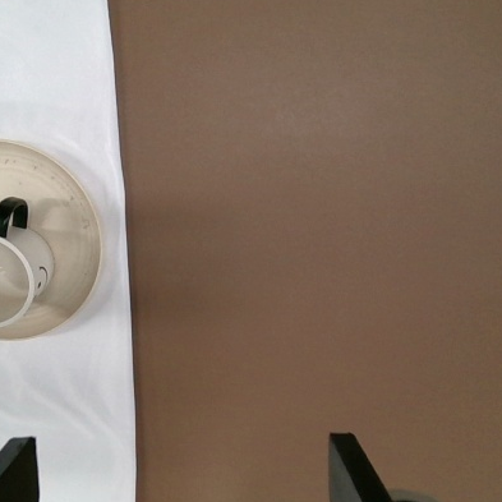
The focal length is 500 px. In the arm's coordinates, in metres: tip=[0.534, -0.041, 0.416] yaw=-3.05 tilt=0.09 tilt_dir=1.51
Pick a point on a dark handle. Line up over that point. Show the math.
Dark handle: at (13, 210)
Where the gripper would land: (208, 241)
Offset right in the picture ≈ -0.193 m
Offset up in the picture ≈ 0.047 m
Picture right, in the arm's axes = (cos(yaw), sin(yaw)) = (cos(-3.05), sin(-3.05)) = (-0.996, -0.091)
Picture up, in the arm's axes = (-sin(yaw), cos(yaw)) = (0.091, -0.996)
Move = offset right · picture right + offset up · picture up = -0.193 · (-0.996, -0.091) + 0.047 · (0.091, -0.996) = (0.197, -0.029) m
New position = tip + move = (0.534, -0.041) + (0.197, -0.029) = (0.731, -0.070) m
Length of the move = √(0.197² + (-0.029)²) = 0.199 m
Lined up already (within 0.02 m)? 0.199 ≥ 0.02, so no
